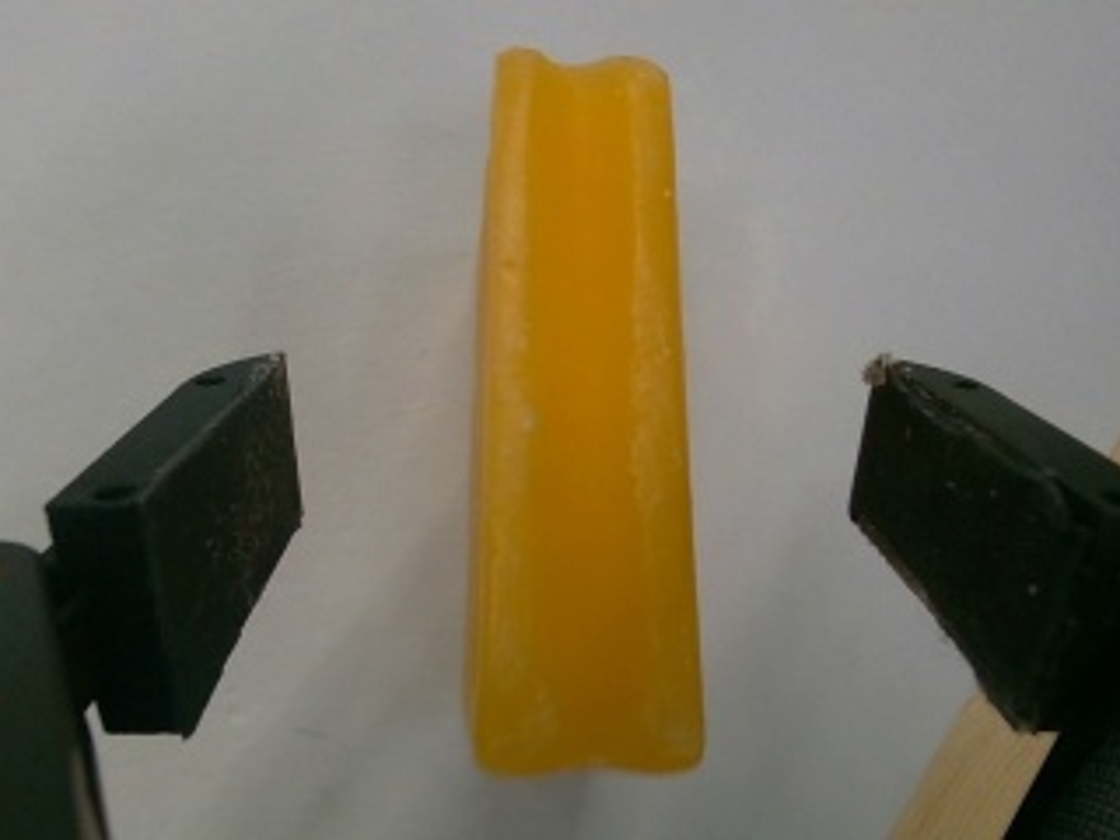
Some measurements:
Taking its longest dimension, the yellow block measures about 10.4 centimetres.
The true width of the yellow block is 2.9 centimetres.
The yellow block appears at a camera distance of 9.9 centimetres.
